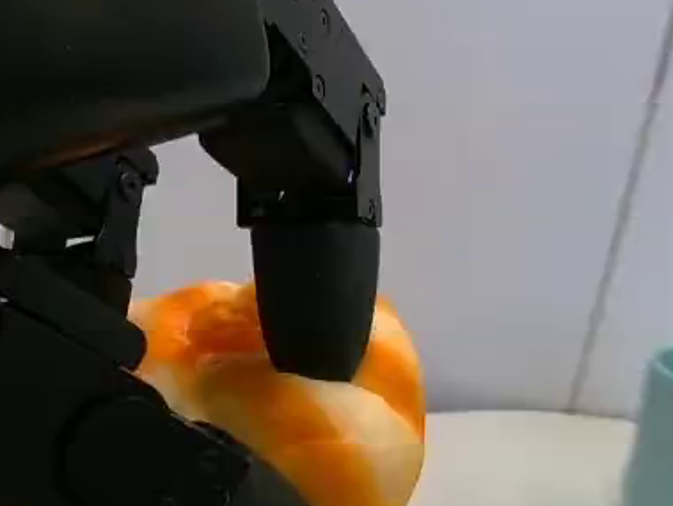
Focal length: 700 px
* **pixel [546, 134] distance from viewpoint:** 0.467 m
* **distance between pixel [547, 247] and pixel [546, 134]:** 0.080 m
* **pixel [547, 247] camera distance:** 0.495 m
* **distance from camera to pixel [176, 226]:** 0.476 m
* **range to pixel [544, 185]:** 0.479 m
